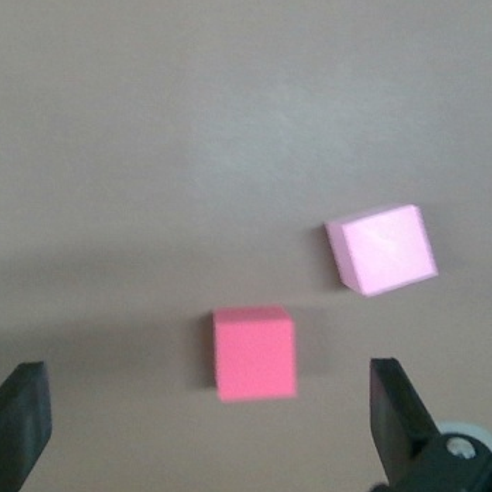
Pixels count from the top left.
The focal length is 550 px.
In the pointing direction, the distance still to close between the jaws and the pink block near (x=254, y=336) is 9.8in.
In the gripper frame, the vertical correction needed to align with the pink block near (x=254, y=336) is 3.9in down.
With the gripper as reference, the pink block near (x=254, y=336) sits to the right.
